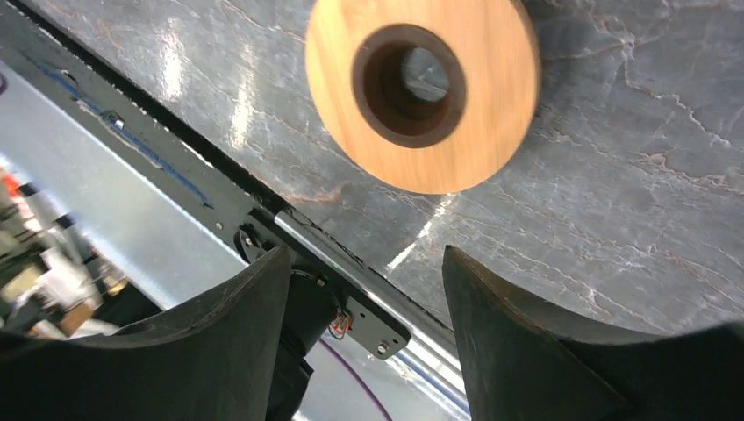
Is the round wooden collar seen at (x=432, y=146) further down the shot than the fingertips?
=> Nope.
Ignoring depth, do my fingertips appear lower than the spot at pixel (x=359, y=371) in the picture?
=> Nope.
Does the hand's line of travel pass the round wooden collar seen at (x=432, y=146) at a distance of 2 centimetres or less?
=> nope
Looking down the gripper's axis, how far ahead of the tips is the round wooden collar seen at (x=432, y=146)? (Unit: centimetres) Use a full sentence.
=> Projected onto the approach axis, the distance from the fingertips to the round wooden collar seen at (x=432, y=146) comes to 6.7 centimetres.
